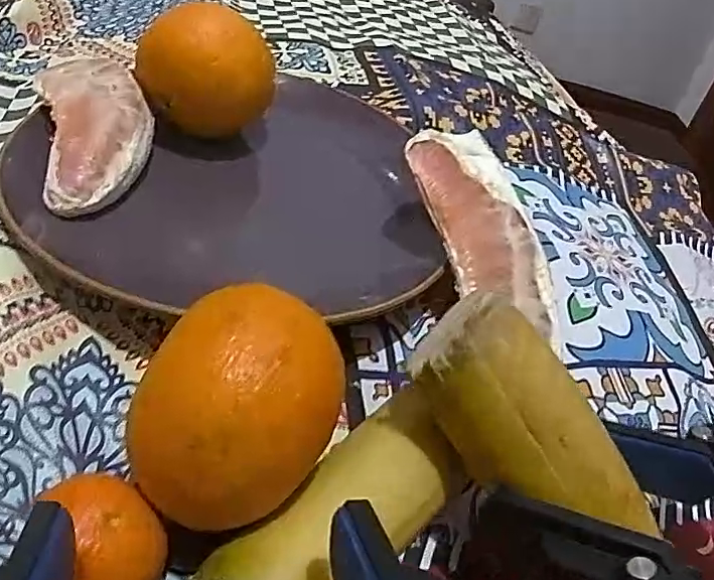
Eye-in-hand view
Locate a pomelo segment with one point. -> 95,144
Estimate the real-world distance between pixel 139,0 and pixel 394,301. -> Close to 13.4 inches.
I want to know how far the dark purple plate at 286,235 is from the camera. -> It's roughly 9.7 inches from the lens.
